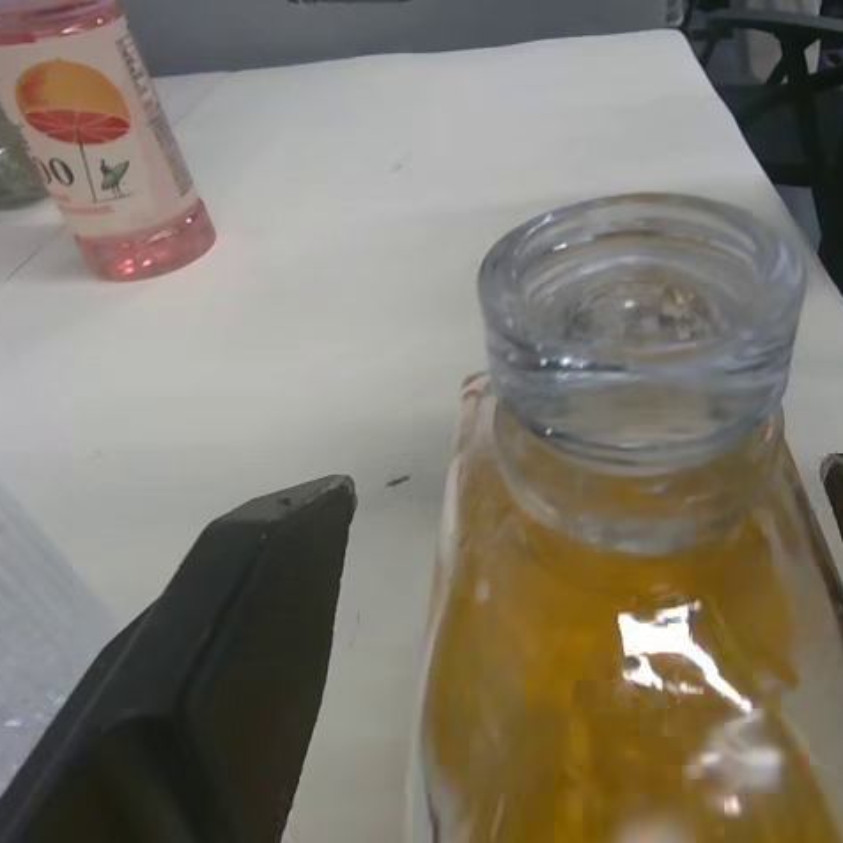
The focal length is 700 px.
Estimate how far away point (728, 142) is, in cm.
41.1
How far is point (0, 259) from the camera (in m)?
0.37
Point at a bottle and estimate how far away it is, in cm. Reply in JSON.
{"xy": [59, 61], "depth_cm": 27.9}
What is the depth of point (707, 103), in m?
0.46
